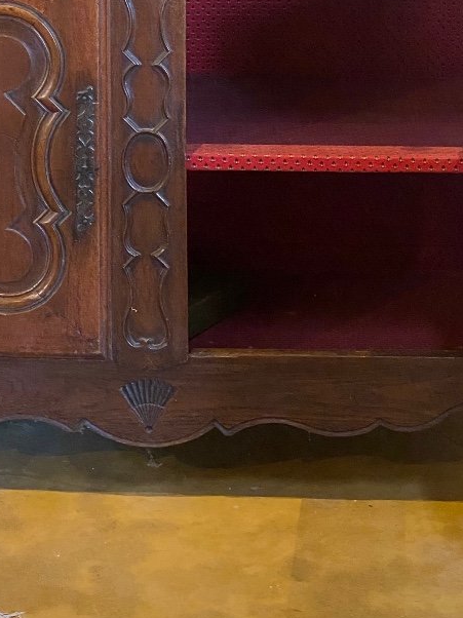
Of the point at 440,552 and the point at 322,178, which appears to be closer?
the point at 440,552

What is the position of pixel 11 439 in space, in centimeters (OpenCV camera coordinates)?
(-36, 22, 237)

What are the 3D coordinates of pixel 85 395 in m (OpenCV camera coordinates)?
(-0.22, 0.13, 2.14)

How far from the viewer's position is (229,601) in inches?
75.6

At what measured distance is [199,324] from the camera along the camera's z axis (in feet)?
7.32

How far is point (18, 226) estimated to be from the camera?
80.2 inches

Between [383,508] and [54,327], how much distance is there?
56cm

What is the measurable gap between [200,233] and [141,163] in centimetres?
67

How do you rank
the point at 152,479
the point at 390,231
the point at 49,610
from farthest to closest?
the point at 390,231, the point at 152,479, the point at 49,610

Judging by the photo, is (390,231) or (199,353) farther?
(390,231)

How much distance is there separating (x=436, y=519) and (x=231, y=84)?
2.70 feet

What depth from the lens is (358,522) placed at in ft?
7.00

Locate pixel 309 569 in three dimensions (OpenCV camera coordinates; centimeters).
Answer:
(11, 35, 200)

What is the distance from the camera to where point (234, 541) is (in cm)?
207

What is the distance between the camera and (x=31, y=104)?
1.99 meters

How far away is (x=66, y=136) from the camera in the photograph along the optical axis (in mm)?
1999

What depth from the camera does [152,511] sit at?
2156mm

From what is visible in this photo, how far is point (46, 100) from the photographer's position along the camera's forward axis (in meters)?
1.98

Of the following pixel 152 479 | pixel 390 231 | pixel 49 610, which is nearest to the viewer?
pixel 49 610

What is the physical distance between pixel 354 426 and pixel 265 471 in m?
0.18

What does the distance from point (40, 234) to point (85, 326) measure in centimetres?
15

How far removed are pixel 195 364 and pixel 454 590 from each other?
19.1 inches

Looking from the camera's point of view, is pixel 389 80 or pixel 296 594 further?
pixel 389 80
